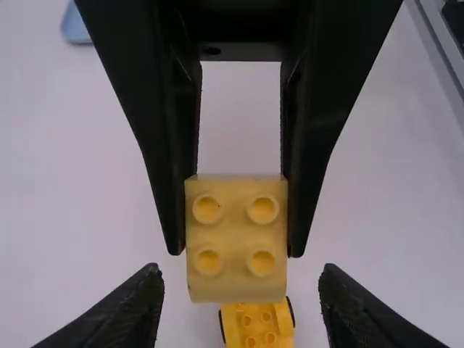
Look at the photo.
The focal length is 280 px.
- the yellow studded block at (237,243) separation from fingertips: 1.8 cm.
